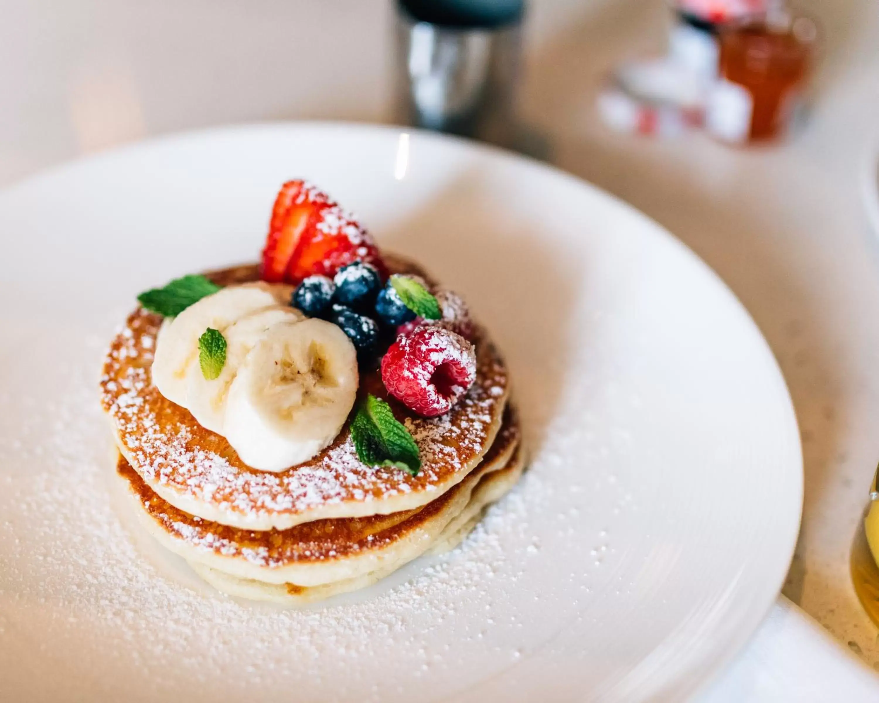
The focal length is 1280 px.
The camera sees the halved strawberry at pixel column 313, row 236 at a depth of 344mm.
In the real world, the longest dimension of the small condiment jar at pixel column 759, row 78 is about 52mm.
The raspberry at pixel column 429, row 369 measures 22mm across.
